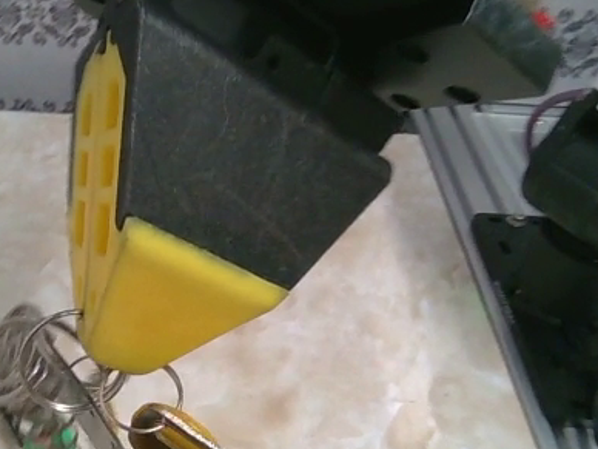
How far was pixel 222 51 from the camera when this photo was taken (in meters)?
0.104

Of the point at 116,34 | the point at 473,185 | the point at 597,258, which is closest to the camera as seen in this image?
the point at 116,34

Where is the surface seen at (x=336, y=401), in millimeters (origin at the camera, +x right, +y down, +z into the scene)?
(22, 108, 368)

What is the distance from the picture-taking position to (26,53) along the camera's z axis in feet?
2.080

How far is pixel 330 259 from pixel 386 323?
0.071 metres

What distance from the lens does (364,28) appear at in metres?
0.120

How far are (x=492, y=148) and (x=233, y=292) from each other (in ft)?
1.842

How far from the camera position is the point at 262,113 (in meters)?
0.108

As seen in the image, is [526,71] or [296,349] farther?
[296,349]

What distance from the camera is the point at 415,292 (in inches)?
17.86

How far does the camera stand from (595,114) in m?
0.366

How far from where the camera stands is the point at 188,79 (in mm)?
101

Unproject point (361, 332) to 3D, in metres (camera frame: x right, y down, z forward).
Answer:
(0.041, 0.073, 0.416)

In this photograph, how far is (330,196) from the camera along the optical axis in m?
0.117

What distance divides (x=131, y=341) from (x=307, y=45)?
0.221ft

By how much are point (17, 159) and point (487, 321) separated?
1.364ft

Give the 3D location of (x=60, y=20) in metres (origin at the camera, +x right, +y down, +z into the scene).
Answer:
(-0.247, -0.212, 0.617)

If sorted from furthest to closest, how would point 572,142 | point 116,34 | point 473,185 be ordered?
1. point 473,185
2. point 572,142
3. point 116,34

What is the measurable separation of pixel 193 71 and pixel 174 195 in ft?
0.067

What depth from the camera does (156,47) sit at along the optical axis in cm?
9.7

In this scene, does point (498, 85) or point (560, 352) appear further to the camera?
point (560, 352)

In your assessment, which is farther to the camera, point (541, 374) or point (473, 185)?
point (473, 185)

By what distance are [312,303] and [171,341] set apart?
0.317 meters
